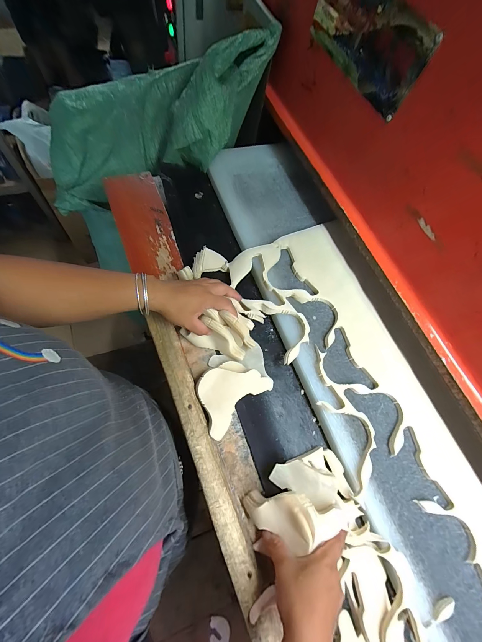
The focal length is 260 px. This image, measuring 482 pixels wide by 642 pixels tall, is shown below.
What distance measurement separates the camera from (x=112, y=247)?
1040mm

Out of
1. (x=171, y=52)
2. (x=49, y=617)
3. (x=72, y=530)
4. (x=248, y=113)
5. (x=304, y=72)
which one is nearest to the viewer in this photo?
(x=49, y=617)

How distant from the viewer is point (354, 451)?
433mm

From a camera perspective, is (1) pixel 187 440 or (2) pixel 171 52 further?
(2) pixel 171 52

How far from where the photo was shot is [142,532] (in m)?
0.187

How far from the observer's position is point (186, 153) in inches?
23.94

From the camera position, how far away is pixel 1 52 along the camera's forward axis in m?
1.534

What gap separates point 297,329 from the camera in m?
0.506

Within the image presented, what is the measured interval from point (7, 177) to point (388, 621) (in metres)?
1.763

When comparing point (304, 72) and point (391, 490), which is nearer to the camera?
point (391, 490)

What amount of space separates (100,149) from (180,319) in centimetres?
57.4

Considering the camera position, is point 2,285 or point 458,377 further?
point 458,377

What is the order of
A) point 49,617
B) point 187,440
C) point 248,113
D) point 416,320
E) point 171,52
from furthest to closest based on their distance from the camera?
point 171,52, point 248,113, point 416,320, point 187,440, point 49,617

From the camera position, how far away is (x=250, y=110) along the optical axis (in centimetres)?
66.7

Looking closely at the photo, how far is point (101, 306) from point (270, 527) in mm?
389

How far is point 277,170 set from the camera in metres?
0.657

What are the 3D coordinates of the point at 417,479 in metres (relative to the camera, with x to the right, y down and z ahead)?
(0.294, 0.265, 0.428)

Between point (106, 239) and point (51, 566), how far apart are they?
3.462ft

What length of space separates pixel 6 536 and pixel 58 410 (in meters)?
0.076

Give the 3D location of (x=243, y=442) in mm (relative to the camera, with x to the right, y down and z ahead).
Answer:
(5, 204, 431)

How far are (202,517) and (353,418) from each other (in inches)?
39.46

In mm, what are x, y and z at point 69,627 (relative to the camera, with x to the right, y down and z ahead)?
(-87, 155, 130)

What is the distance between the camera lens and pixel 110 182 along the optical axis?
1.893ft
